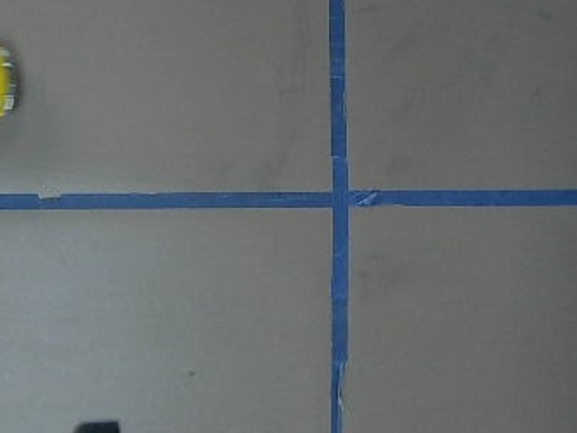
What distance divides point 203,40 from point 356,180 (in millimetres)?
132

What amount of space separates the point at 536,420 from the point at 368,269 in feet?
0.469

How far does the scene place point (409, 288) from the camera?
513 mm

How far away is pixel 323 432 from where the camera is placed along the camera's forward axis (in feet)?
1.720

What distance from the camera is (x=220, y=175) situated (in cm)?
51.1

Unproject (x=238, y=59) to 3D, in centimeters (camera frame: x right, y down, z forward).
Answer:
(-3.2, -10.0, 50.3)

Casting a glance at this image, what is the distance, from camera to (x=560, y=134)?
500 millimetres

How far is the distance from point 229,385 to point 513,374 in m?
0.180

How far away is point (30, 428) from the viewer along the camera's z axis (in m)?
0.531

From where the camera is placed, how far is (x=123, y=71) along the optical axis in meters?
0.507

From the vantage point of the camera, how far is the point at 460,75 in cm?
49.9

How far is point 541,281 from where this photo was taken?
0.510 m

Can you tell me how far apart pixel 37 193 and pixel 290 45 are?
187 millimetres

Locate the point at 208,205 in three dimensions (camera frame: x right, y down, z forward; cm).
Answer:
(-5.1, -0.7, 51.3)

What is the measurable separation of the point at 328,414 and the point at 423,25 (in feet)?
0.837

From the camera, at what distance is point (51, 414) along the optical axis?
1.739ft

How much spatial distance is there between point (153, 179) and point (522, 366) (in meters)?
0.263

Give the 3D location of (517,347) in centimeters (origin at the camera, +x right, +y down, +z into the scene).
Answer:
(14.5, 8.3, 51.5)
